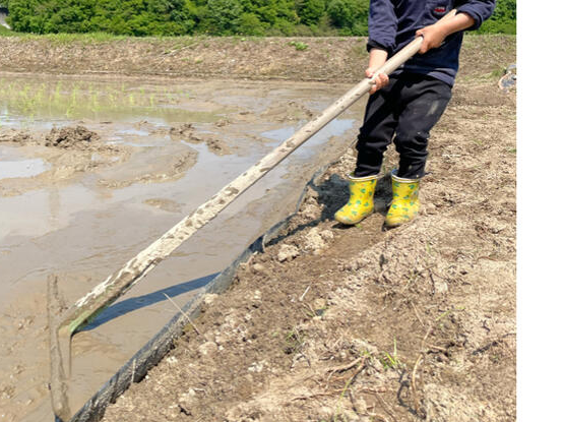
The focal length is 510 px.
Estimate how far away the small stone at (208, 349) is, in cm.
198.2
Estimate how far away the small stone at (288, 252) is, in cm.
265.6
